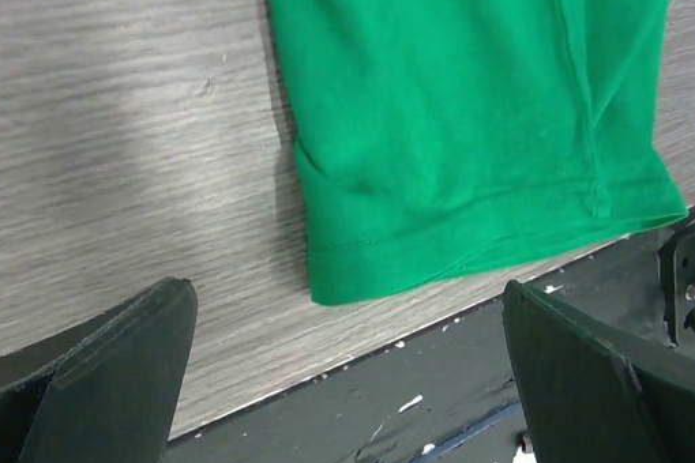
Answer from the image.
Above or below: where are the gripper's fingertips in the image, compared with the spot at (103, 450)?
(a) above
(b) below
(a)
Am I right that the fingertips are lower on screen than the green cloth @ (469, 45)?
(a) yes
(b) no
(a)
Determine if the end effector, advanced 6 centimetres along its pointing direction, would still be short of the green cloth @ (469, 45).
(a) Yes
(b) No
(a)
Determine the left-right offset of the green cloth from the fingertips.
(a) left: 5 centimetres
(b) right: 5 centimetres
(b)
